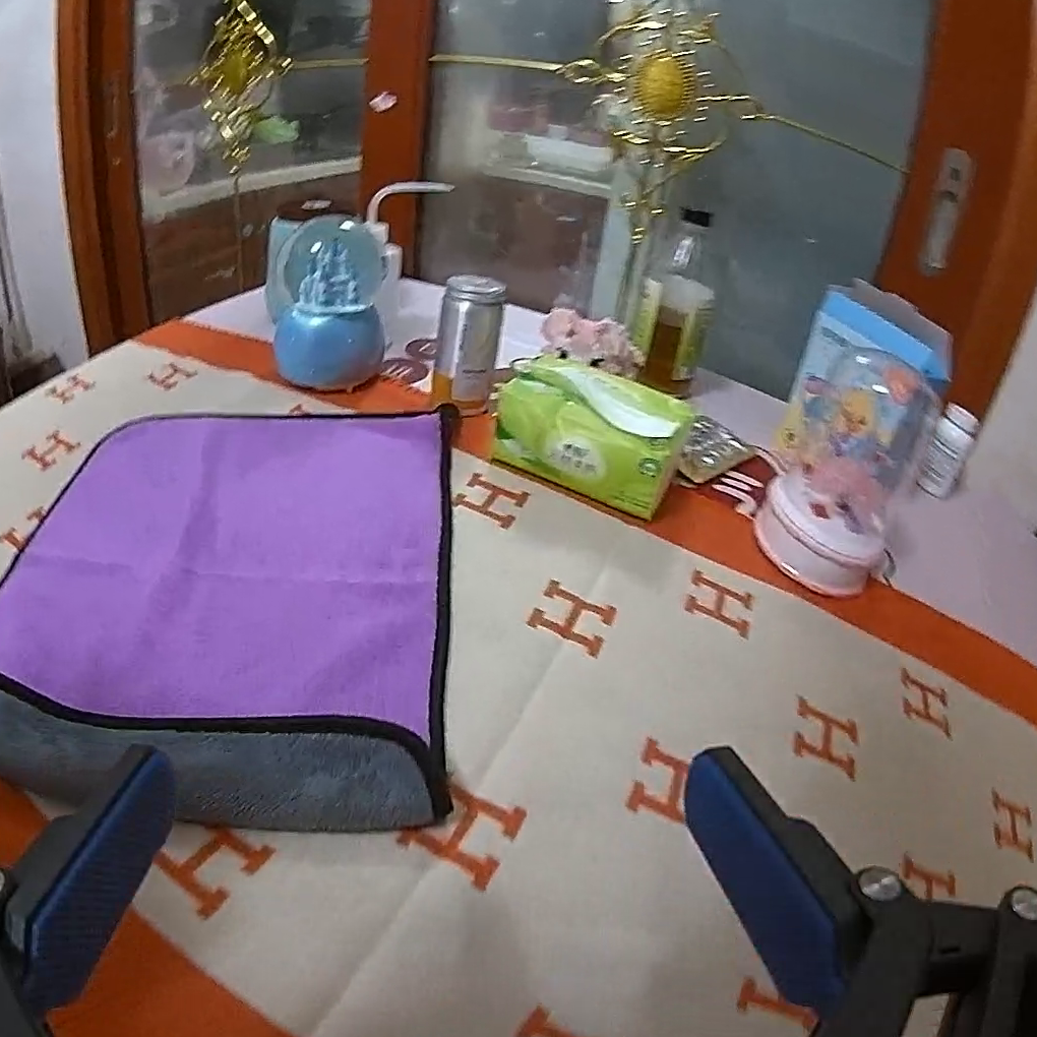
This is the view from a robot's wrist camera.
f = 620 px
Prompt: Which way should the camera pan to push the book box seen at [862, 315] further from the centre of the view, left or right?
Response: left

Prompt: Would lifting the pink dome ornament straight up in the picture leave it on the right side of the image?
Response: yes

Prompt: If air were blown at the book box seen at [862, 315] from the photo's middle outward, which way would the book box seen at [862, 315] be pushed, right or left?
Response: right

